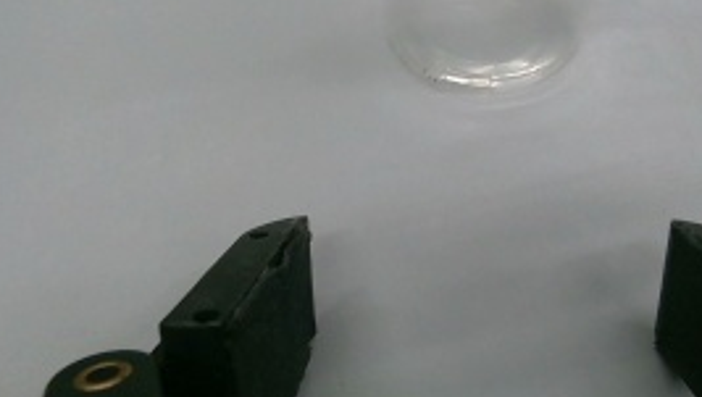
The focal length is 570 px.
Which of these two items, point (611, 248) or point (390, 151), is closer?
point (611, 248)

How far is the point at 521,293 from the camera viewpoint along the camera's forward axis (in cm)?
11.6

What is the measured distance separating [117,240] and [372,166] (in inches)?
2.34

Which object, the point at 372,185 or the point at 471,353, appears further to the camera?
the point at 372,185

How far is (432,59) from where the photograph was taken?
0.495 ft

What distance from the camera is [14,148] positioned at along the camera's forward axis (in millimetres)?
154

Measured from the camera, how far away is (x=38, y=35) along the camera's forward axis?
0.574 ft

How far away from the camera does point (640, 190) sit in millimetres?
125

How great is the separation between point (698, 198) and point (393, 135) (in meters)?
0.074

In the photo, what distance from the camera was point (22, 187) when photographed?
0.481ft

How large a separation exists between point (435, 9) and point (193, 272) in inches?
3.73

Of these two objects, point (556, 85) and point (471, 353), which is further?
point (556, 85)

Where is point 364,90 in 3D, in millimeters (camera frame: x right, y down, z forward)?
(4, -28, 150)

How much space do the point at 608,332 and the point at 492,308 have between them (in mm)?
24

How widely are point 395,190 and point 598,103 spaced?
0.188 feet

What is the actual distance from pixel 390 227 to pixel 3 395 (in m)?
0.083

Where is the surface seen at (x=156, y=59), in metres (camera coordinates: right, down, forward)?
(-0.052, -0.038, 0.166)

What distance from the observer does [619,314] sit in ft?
0.363

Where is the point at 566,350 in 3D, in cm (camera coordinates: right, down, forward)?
(4.3, 3.0, 10.8)

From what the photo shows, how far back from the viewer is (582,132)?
0.446 feet

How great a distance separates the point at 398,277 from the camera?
4.80 inches
